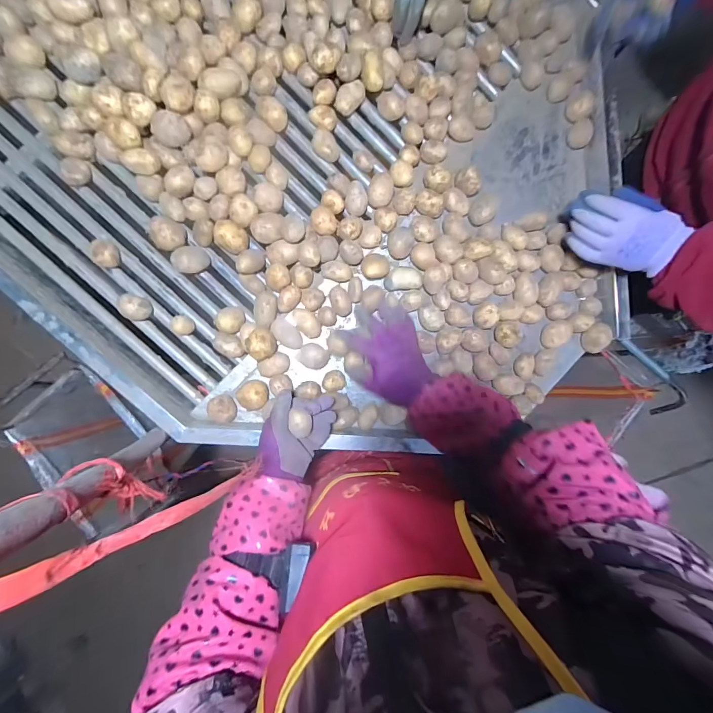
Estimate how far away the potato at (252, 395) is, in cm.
57.1
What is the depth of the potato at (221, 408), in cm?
57.0
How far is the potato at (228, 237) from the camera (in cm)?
56.4
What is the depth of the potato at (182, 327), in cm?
57.2
